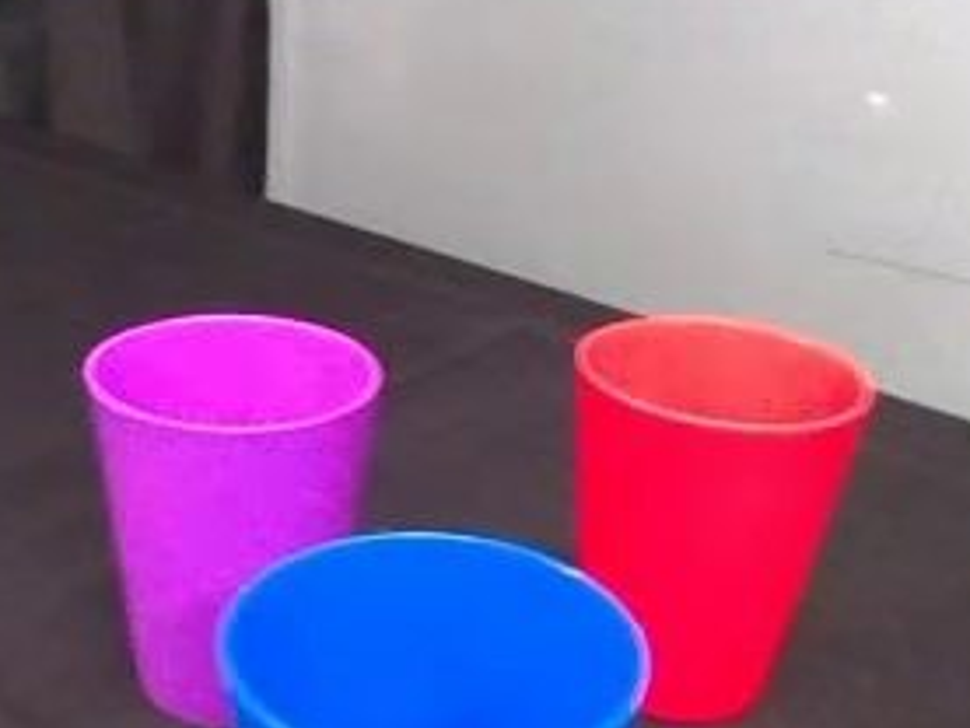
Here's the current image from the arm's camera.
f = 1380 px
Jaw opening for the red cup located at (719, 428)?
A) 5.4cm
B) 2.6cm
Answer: A) 5.4cm
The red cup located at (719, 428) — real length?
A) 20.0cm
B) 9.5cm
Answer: B) 9.5cm
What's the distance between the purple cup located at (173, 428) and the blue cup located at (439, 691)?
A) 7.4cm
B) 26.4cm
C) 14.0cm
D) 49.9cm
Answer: A) 7.4cm
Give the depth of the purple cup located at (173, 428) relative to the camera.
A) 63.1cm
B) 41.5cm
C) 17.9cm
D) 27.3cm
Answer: D) 27.3cm
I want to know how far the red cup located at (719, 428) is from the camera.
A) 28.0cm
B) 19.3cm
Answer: A) 28.0cm
